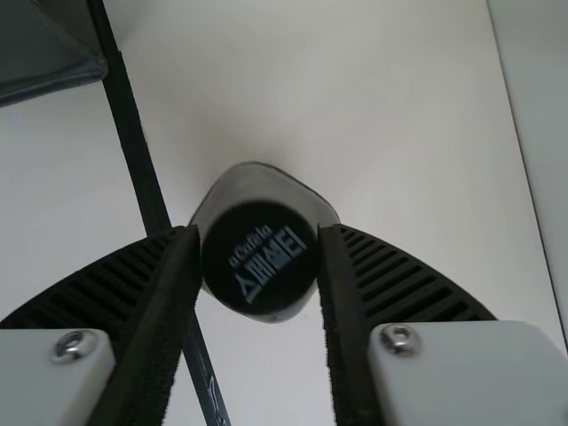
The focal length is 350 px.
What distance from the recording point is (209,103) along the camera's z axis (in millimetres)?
270

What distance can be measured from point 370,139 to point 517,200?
13.9 cm

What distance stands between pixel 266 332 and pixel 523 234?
23.3cm

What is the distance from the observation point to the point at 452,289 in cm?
8.1

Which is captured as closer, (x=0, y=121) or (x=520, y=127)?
(x=0, y=121)

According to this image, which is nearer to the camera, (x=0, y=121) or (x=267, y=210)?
(x=267, y=210)

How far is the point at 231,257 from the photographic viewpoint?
0.361 feet

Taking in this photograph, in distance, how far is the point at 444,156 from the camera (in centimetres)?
28.8

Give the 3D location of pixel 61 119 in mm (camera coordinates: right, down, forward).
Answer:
(-169, -71, 261)

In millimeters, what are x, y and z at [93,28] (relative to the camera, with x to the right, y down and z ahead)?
(-138, -133, 250)

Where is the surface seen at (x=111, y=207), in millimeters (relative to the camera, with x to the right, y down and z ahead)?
(-133, -4, 266)

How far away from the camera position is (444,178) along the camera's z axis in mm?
289

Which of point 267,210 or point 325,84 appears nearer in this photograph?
point 267,210

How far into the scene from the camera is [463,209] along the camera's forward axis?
29.1cm

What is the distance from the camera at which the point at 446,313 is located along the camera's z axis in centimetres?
7.5

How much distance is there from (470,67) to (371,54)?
86 millimetres

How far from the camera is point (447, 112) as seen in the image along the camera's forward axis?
0.943ft

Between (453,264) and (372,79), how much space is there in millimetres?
168

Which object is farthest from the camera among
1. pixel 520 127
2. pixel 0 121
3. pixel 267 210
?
pixel 520 127

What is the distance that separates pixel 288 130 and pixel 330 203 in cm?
6.7

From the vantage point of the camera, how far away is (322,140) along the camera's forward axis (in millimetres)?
279

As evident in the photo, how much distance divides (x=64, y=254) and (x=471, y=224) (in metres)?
0.328

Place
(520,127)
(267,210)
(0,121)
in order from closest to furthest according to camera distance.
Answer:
(267,210)
(0,121)
(520,127)
